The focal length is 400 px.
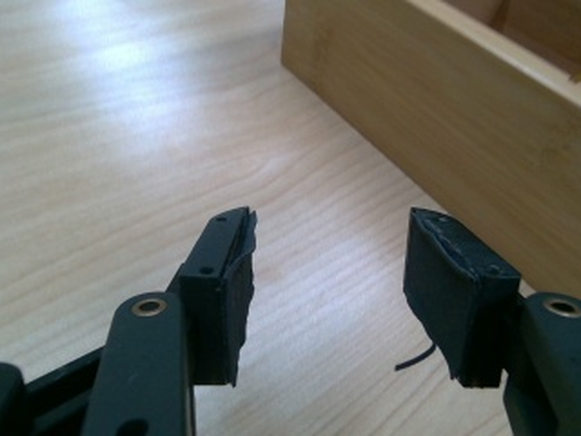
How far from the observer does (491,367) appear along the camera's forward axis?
0.074 m

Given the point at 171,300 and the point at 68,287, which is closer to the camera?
the point at 171,300

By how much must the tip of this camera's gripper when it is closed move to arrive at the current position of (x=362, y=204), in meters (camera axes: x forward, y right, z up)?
(0.072, 0.023, 0.014)

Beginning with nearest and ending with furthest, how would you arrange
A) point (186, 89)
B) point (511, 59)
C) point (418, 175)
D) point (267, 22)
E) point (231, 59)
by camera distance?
point (511, 59) < point (418, 175) < point (186, 89) < point (231, 59) < point (267, 22)

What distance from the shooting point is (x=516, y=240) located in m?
0.161

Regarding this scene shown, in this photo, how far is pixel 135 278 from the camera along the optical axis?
154 mm

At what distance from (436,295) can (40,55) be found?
26.0 cm

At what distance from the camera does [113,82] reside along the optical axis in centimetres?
22.5

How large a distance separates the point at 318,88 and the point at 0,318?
0.185m

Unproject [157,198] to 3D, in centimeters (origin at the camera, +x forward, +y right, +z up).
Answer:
(17.8, -6.0, 0.9)

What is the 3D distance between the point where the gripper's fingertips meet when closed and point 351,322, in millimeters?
50

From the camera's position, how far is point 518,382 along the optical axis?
6.7cm

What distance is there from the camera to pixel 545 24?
18.8cm

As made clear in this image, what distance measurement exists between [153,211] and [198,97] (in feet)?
0.271

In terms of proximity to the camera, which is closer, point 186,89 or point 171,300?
point 171,300

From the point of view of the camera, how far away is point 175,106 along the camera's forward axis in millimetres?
217

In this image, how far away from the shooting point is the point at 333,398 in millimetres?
133

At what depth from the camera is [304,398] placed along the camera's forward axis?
133mm

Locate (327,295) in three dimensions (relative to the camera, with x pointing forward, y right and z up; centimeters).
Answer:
(15.6, 1.5, -3.1)

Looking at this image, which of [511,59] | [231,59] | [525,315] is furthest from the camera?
[231,59]

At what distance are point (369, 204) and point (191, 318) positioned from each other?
128mm

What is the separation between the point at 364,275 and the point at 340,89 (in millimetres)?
106

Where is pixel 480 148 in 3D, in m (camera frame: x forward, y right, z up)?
(0.158, 0.077, 0.028)

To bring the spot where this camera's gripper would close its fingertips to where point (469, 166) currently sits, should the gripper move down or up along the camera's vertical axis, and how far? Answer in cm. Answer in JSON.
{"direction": "up", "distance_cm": 2.9}

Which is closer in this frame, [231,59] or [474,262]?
[474,262]

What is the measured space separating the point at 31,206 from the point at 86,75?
0.096m

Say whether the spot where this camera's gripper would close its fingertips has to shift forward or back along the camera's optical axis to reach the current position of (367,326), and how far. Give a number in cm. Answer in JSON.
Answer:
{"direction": "forward", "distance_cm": 3.6}
